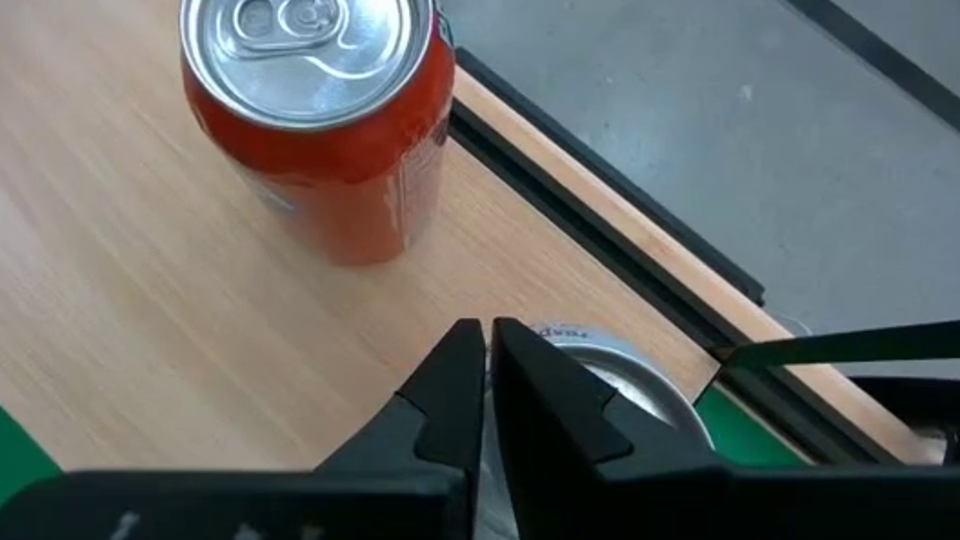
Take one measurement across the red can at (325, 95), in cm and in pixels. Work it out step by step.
Actual span ≈ 5.8 cm
Edges: (188, 95), (450, 95)
Span in pixels = 450 − 188 = 262 px
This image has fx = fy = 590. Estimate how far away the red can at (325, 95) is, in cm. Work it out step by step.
Distance from the camera = focal length × actual span / span in pixels = 590 × 5.8 / 262 = 13.1 cm
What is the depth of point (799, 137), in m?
1.210
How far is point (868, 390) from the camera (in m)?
0.303
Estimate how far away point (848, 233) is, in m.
1.166
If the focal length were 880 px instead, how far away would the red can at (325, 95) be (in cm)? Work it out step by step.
Distance from the camera = focal length × actual span / span in pixels = 880 × 5.8 / 262 = 19.5 cm
